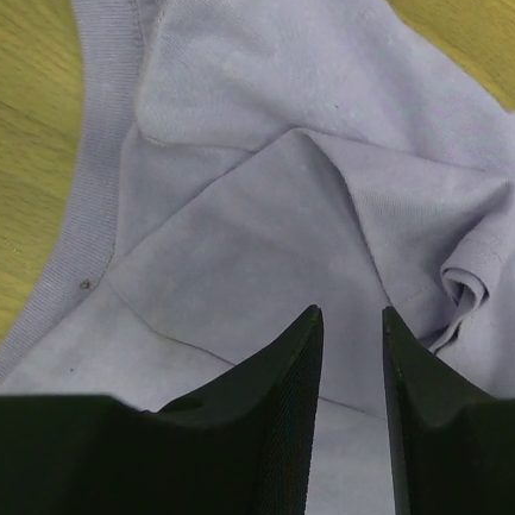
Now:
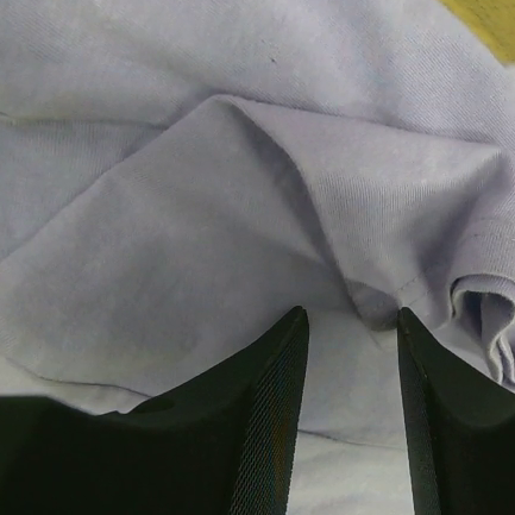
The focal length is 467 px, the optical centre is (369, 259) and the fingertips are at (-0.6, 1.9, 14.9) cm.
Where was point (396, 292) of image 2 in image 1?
[419, 287]
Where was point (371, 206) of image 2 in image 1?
[400, 216]
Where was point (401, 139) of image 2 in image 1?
[426, 167]
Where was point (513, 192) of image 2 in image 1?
[508, 210]
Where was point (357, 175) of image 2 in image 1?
[389, 191]
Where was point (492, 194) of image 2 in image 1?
[494, 212]
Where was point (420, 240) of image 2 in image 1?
[439, 247]
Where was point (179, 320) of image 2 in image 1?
[253, 298]
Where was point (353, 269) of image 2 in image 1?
[386, 266]
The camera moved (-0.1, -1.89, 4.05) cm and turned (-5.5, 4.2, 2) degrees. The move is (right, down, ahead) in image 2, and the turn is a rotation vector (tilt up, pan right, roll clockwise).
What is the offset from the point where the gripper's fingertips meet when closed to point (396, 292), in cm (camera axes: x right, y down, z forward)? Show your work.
Match in image 1: (419, 287)
Lens distortion: small
Corrected for the turn = (419, 287) rotated by (5.5, -4.2, -2) degrees = (385, 241)
Shift in y = 241 − 292 = -51 px
Pixels from centre = 241 − 259 = -18 px
Depth = (focal length × move down − pixels from centre × move ahead) / shift = (467 × (-1.89) − (-18) × 4.05) / (-51) = (-882.63 − (-72.9)) / (-51) = -809.73 / (-51) = 15.9 cm
Right of the camera = (x − centre x) × depth / focal length = (396 − 369) × 15.9 / 467 = 0.9 cm
Down from the camera = (y − centre y) × depth / focal length = (292 − 259) × 15.9 / 467 = 1.1 cm
From the fingertips = (right, down, depth) − fingertips = (0.9, 1.1, 15.9) − (-0.6, 1.9, 14.9) = (1.5, -0.8, 1.0) cm
Between the fingers? maybe
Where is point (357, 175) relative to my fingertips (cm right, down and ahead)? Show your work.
Match in image 1: (389, 191)
Lens distortion: small
Corrected for the turn = (389, 191) rotated by (5.5, -4.2, -2) degrees = (352, 144)
Shift in y = 144 − 175 = -31 px
Pixels from centre = 144 − 259 = -115 px
Depth = (focal length × move down − pixels from centre × move ahead) / shift = (467 × (-1.89) − (-115) × 4.05) / (-31) = (-882.63 − (-465.75)) / (-31) = -416.88 / (-31) = 13.4 cm
Right of the camera = (x − centre x) × depth / focal length = (357 − 369) × 13.4 / 467 = -0.3 cm
Down from the camera = (y − centre y) × depth / focal length = (175 − 259) × 13.4 / 467 = -2.4 cm
From the fingertips = (right, down, depth) − fingertips = (-0.3, -2.4, 13.4) − (-0.6, 1.9, 14.9) = (0.3, -4.3, -1.5) cm
Between the fingers? no
